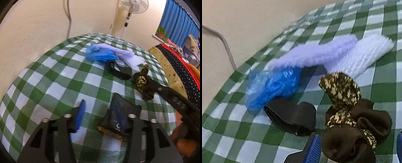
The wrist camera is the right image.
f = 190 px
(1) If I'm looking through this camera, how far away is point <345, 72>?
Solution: 227 millimetres
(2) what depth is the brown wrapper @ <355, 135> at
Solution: 119 millimetres
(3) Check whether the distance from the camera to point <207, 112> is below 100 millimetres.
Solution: No
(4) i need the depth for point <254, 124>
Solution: 249 millimetres
